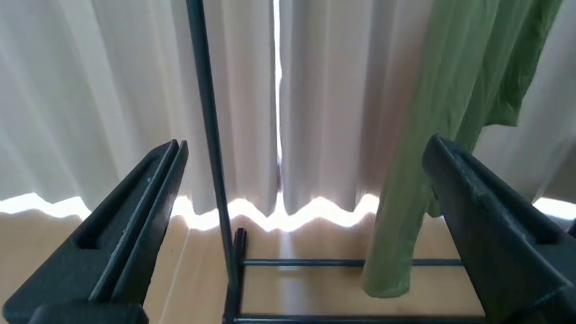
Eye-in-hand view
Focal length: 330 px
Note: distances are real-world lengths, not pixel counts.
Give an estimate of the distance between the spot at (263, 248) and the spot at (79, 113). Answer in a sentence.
It comes to 24.5 in.
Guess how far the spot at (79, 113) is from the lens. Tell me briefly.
Looks like 33.5 in.
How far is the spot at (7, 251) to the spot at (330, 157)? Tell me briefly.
approx 38.5 in
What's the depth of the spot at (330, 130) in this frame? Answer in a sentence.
Its depth is about 34.2 in.
